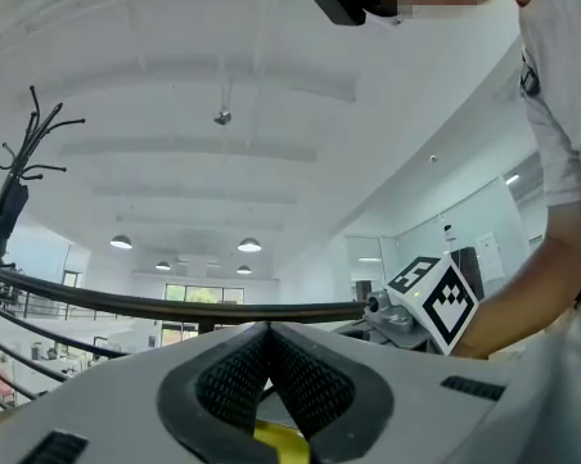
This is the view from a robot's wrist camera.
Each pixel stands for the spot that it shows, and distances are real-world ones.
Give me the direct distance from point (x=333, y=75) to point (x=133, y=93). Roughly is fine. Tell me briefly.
The 3D distance between point (x=333, y=75) and point (x=133, y=93) comes to 10 ft.

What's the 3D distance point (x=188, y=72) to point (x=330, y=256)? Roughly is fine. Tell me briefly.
Between point (x=188, y=72) and point (x=330, y=256), the distance is 14 ft.

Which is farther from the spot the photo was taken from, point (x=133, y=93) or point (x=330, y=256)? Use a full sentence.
When point (x=133, y=93) and point (x=330, y=256) are compared by camera distance, the farther is point (x=330, y=256).

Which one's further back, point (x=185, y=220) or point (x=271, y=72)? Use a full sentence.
Comparing point (x=185, y=220) with point (x=271, y=72), the object at greater depth is point (x=185, y=220).

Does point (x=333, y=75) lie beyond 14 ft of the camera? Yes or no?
No

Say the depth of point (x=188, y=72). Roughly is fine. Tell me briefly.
Measured from the camera, point (x=188, y=72) is 7 ft away.

